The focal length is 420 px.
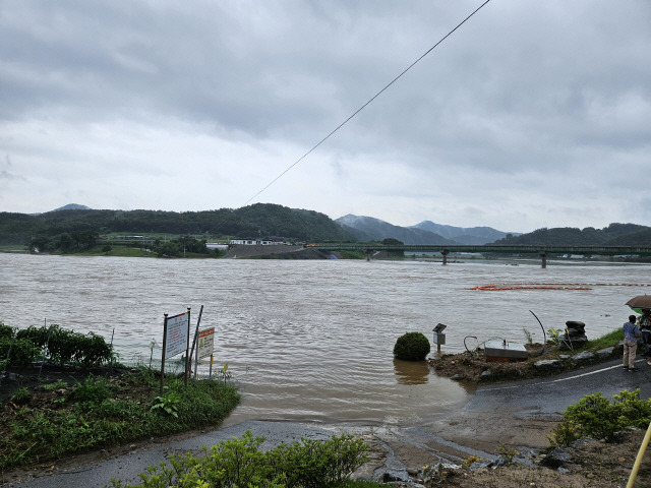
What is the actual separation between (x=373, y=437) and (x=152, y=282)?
50.1 m

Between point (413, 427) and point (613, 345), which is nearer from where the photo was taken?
point (413, 427)

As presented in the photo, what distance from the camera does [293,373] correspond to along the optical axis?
14.1m

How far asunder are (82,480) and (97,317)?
21.3 metres

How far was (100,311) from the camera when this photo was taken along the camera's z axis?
27578 mm

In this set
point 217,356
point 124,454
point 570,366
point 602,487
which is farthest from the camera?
point 217,356

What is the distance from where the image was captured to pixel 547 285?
5947 cm

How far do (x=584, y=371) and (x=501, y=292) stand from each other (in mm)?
39275

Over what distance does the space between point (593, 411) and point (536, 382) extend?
4.75 metres

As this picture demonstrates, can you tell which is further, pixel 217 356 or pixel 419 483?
pixel 217 356

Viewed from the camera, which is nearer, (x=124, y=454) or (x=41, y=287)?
(x=124, y=454)

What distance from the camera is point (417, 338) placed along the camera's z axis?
614 inches

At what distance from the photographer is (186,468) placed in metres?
5.06

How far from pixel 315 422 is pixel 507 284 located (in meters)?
58.1

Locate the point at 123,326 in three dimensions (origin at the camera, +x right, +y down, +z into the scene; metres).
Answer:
(-10.60, 4.35, 22.05)

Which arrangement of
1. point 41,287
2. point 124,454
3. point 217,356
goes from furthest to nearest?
1. point 41,287
2. point 217,356
3. point 124,454

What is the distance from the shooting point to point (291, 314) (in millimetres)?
28594

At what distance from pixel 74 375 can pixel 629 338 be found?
14280 mm

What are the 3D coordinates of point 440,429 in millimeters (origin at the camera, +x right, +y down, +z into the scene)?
(2557, 4111, 9305)

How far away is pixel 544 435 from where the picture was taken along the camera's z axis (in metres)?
8.11

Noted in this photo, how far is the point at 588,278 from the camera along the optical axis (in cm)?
7519

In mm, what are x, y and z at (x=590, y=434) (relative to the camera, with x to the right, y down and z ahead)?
(4444, 3199, 7047)

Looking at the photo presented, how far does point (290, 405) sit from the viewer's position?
437 inches
